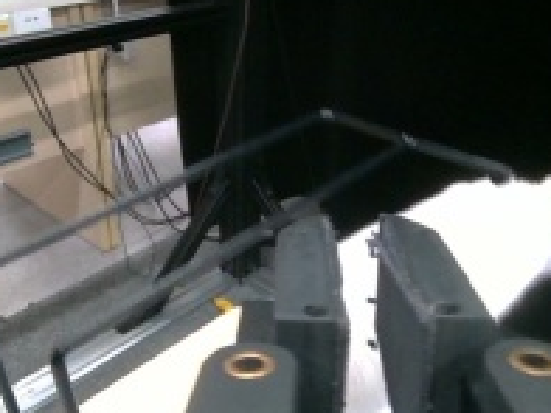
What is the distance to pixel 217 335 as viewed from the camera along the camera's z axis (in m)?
0.58

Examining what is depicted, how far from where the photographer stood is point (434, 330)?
6.3 centimetres

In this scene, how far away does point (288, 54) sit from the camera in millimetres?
1373

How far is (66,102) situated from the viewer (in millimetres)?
1466

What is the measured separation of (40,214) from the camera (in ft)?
6.17

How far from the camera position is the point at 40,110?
4.677ft

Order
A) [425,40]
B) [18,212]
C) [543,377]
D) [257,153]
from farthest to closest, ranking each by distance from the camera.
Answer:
[18,212]
[257,153]
[425,40]
[543,377]

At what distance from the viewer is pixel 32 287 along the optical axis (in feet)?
5.19

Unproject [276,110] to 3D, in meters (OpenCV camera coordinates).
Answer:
(0.004, -0.223, 1.448)

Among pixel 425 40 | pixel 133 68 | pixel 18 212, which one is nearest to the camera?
pixel 425 40

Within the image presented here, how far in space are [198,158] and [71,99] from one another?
336 mm

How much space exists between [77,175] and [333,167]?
0.69 metres

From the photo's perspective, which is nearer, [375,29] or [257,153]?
[375,29]

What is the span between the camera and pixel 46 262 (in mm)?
1678

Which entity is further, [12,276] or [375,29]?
[12,276]

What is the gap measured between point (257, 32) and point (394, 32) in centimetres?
29.0

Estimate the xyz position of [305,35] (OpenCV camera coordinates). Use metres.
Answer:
(0.066, -0.379, 1.371)

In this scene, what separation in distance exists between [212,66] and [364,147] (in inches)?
15.08

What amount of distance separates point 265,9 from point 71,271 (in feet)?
2.83

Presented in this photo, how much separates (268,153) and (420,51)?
42.1 centimetres

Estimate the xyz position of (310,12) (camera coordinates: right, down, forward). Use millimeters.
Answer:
(78, -424, 1354)

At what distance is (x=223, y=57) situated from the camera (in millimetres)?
1331

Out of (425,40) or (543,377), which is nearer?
(543,377)
